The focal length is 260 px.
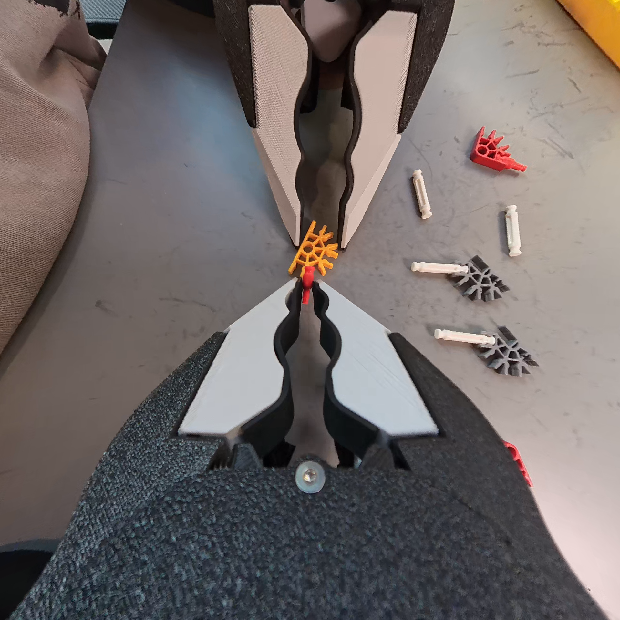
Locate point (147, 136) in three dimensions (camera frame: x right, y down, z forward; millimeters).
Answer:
(-114, -122, 182)

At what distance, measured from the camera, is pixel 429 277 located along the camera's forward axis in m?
0.17

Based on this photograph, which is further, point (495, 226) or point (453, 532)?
point (495, 226)

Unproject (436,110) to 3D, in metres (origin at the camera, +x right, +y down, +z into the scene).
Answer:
(0.092, -0.144, 0.189)

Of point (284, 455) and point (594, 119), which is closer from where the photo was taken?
point (284, 455)

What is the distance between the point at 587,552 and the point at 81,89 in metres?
0.43

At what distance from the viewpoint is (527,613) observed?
0.04 meters

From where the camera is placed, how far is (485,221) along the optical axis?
0.17 metres

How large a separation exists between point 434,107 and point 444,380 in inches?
8.19

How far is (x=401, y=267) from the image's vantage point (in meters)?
0.17

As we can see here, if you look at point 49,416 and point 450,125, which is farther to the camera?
point 450,125

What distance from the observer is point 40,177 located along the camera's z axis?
14.7cm

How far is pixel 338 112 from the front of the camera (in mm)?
187

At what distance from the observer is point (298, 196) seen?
142 mm

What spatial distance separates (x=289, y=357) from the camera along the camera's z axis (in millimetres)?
156

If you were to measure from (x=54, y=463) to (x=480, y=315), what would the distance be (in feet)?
0.86
